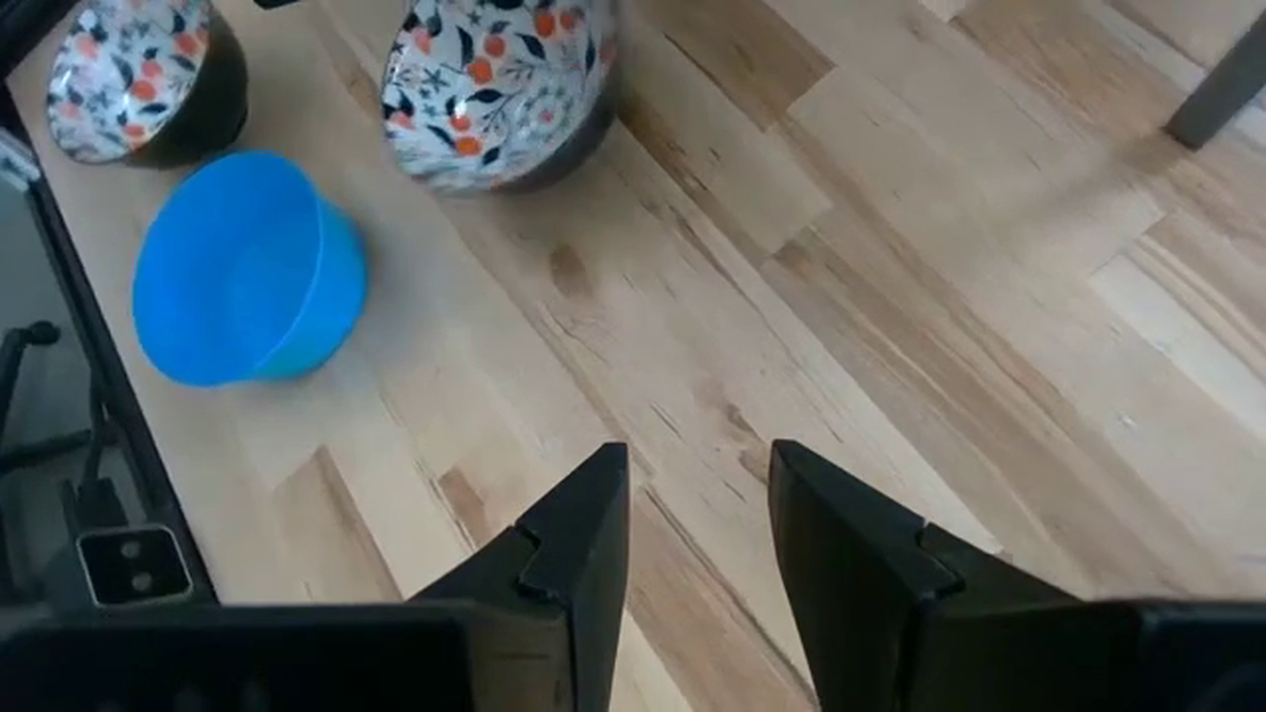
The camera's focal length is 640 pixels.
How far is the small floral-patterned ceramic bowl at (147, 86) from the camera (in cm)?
38.2
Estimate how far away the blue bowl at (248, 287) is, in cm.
34.1
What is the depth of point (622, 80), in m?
0.322
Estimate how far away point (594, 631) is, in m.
0.071
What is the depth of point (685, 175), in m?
0.301
